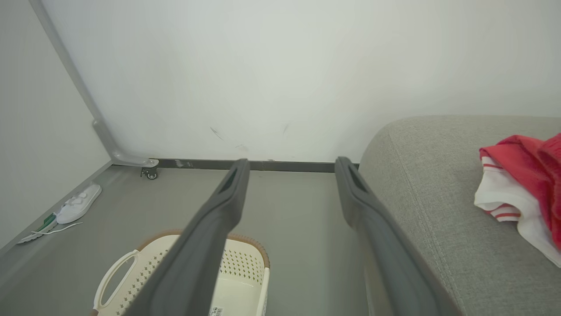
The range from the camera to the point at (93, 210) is 764 millimetres.
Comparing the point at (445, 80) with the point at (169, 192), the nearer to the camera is the point at (445, 80).
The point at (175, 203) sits 766 millimetres from the camera.
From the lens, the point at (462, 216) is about 230 millimetres away.
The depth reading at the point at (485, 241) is 202 millimetres.
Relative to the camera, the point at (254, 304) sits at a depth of 477 millimetres.
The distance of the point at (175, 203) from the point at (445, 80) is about 909 millimetres.
